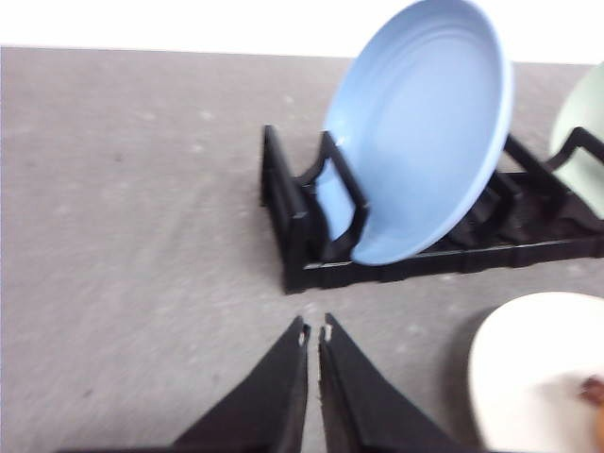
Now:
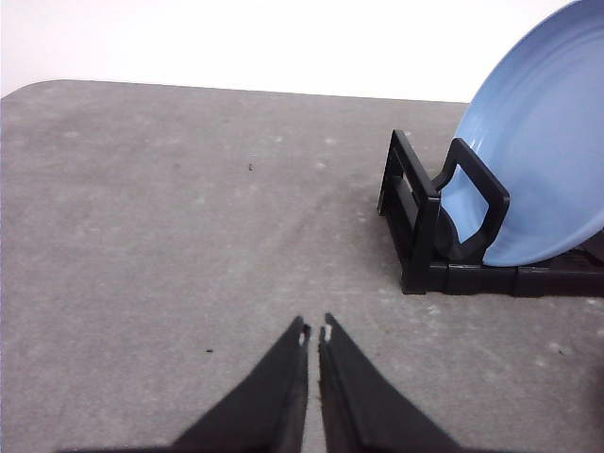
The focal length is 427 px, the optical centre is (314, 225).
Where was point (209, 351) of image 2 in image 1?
[89, 393]
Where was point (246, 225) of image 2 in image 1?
[119, 235]
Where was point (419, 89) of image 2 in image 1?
[299, 44]
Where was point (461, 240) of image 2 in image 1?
[334, 237]
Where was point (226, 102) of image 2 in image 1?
[85, 68]
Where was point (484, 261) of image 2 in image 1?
[353, 260]
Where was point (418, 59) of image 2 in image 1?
[295, 13]
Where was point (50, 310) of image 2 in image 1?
out of view
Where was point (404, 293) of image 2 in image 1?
[285, 293]
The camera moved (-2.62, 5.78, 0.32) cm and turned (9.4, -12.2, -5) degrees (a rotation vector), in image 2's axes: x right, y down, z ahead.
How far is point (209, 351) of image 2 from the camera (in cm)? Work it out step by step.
In image 1: (89, 393)
Lens distortion: small
With the camera's turn undone = (89, 393) rotated by (-9.4, 12.2, 5) degrees = (167, 444)
Disparity in y = 444 − 351 = 93 px
Pixels from centre = 444 − 225 = 219 px
Depth = (focal length × move down − pixels from centre × move ahead) / disparity = (427 × 5.78 − 219 × 0.32) / 93 = (2468.06 − 70.08) / 93 = 2397.98 / 93 = 25.8 cm
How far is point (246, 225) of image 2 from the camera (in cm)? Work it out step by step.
In image 1: (119, 235)
Lens distortion: small
With the camera's turn undone = (119, 235) rotated by (-9.4, 12.2, 5) degrees = (216, 291)
Disparity in y = 291 − 225 = 66 px
Pixels from centre = 291 − 225 = 66 px
Depth = (focal length × move down − pixels from centre × move ahead) / disparity = (427 × 5.78 − 66 × 0.32) / 66 = (2468.06 − 21.12) / 66 = 2446.94 / 66 = 37.1 cm
